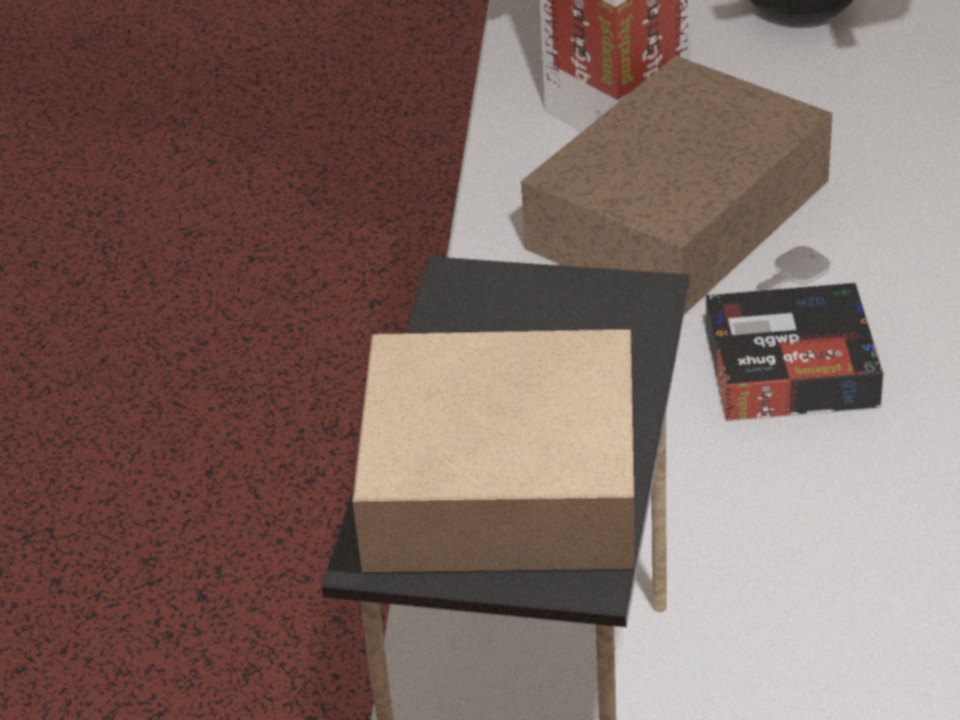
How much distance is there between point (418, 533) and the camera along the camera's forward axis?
0.820 meters

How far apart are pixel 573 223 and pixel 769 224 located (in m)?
0.120

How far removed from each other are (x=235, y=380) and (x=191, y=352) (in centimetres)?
6.6

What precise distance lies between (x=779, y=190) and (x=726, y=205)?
0.059m

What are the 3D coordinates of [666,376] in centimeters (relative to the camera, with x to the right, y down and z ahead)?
(7.7, 0.7, 91.1)

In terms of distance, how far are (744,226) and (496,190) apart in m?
0.165

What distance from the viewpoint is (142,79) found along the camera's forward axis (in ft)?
8.444

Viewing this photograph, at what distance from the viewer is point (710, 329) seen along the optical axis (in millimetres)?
1205

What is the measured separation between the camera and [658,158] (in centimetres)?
126.9

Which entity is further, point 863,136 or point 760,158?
point 863,136

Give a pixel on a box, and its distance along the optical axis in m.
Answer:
[793,351], 1.173 m

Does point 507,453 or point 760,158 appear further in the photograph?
point 760,158

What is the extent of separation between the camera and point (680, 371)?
120.5 cm

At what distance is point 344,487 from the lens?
2.033 metres

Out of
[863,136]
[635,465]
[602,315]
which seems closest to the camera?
[635,465]

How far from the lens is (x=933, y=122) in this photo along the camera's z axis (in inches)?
53.86

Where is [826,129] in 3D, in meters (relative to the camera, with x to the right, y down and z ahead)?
(0.204, -0.136, 1.297)

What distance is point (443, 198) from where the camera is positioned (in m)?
2.363
